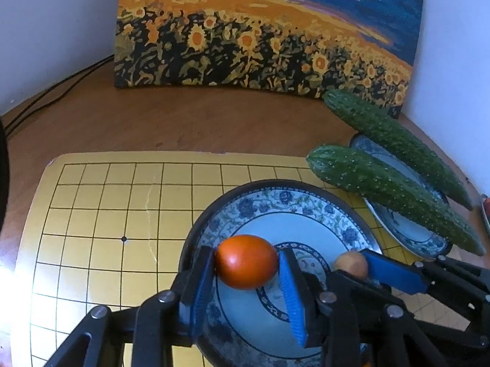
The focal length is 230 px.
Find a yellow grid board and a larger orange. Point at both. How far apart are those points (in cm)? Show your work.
Yellow grid board: pixel (75, 263), depth ≈ 11.4 cm
Larger orange: pixel (247, 262), depth ≈ 11.1 cm
Gap in the image plane ≈ 11.3 cm
Depth gap = 11.4 − 11.1 = 0.3 cm
Straight-line distance = √(gap in the image plane² + depth gap²) = √(11.3² + 0.3²) = 11.3 cm
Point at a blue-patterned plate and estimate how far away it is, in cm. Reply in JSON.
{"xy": [247, 339], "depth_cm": 11.2}
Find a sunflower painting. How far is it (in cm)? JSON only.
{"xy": [307, 19], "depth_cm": 23.2}
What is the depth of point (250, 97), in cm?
27.4
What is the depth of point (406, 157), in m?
0.213
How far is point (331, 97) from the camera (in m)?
0.221
